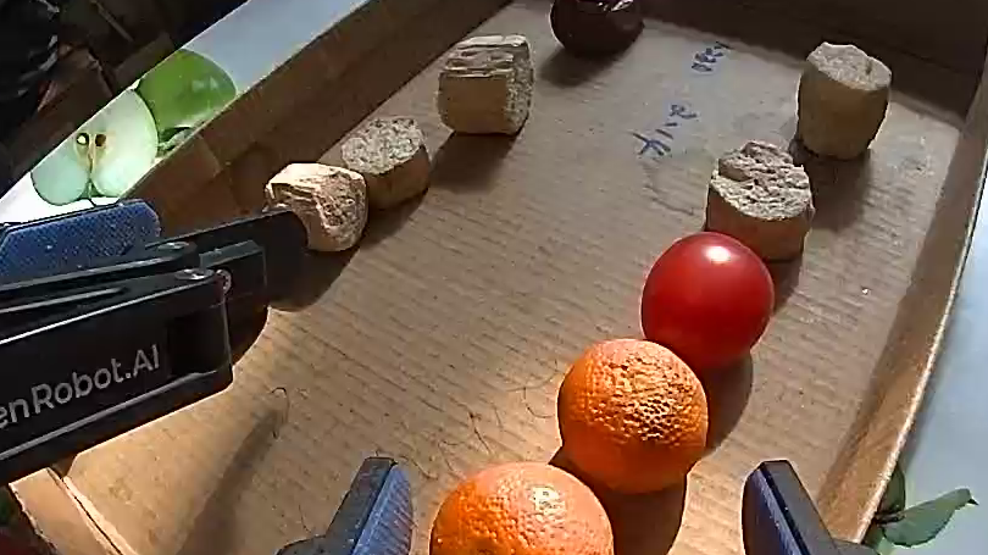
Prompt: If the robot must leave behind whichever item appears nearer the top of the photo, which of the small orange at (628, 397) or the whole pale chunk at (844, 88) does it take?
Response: the small orange

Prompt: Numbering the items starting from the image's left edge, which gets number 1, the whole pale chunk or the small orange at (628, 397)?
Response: the small orange

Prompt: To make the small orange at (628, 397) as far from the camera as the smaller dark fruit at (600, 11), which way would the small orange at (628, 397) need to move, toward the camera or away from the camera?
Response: away from the camera

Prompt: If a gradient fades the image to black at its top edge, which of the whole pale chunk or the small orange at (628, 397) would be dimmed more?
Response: the whole pale chunk

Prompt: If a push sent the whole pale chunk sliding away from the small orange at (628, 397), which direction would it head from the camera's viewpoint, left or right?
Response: right

